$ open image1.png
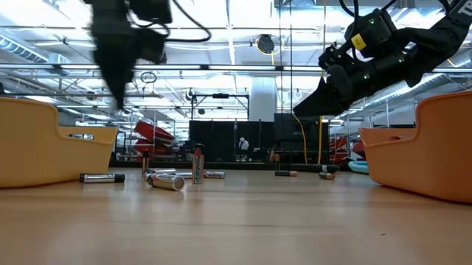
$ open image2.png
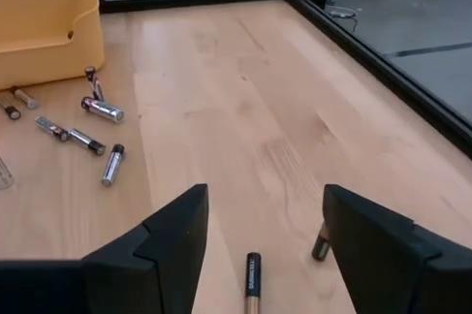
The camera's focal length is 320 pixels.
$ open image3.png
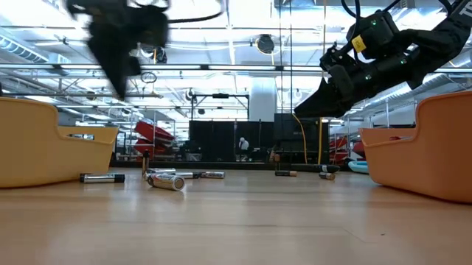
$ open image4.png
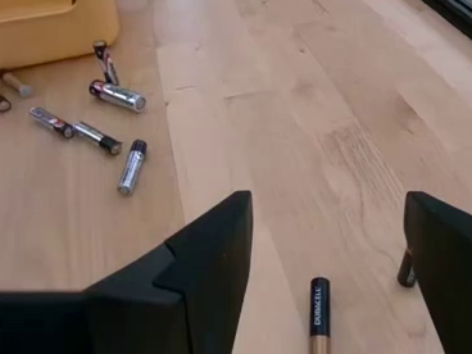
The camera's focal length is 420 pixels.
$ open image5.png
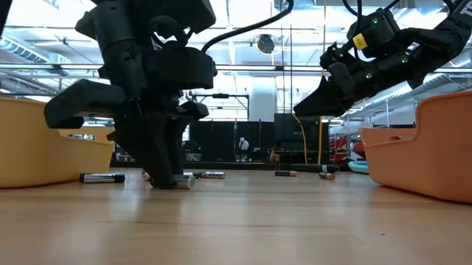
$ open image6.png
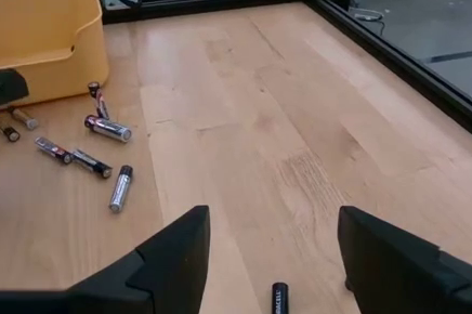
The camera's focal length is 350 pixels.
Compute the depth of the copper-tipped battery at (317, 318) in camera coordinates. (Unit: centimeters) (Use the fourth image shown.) ~20.7 cm
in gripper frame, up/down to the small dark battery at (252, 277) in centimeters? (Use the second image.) down: 10.4 cm
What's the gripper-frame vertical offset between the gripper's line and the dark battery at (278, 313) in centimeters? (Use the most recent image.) down: 10.4 cm
